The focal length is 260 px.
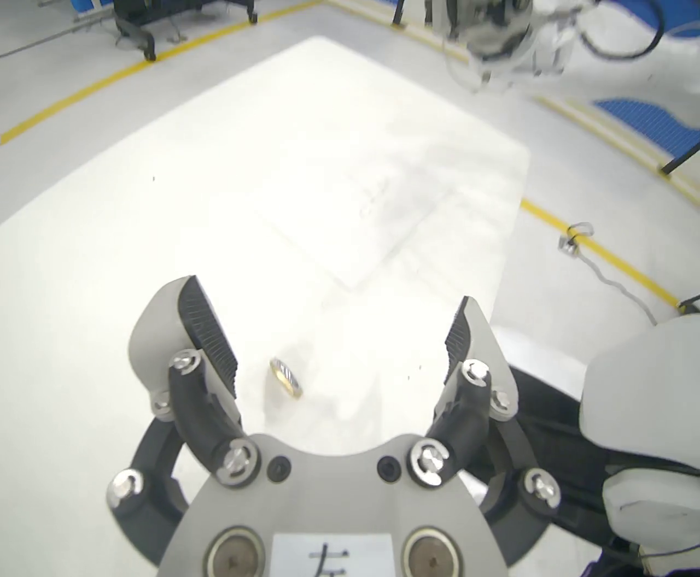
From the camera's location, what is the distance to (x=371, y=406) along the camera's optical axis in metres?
0.286

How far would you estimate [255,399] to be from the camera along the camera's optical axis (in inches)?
10.40

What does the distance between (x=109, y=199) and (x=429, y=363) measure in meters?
0.457

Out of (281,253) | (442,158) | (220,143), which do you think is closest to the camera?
(281,253)

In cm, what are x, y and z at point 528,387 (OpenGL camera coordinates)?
(47.8, -25.0, -64.6)

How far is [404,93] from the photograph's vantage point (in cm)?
57.3

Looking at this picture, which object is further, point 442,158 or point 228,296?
point 442,158

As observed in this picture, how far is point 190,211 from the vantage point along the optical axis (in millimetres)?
337

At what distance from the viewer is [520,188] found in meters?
0.513

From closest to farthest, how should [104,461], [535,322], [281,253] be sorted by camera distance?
[104,461], [281,253], [535,322]

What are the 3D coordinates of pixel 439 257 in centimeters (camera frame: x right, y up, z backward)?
(14.9, 4.8, -39.2)

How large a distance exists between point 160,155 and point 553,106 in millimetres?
3366

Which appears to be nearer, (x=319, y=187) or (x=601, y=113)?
(x=319, y=187)

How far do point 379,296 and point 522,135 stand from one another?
2458 millimetres

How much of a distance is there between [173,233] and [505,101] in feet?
9.589

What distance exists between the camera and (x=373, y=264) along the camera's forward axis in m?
0.361

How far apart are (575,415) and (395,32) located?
129.50 inches

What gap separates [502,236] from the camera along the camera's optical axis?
0.444 meters

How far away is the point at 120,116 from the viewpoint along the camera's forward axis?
53.74 inches

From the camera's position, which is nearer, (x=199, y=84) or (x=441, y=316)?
(x=441, y=316)

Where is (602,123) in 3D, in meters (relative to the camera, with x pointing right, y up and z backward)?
(2.486, 1.575, -2.235)

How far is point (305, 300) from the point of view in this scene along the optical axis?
1.047ft

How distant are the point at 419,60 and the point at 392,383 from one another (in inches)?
114.81
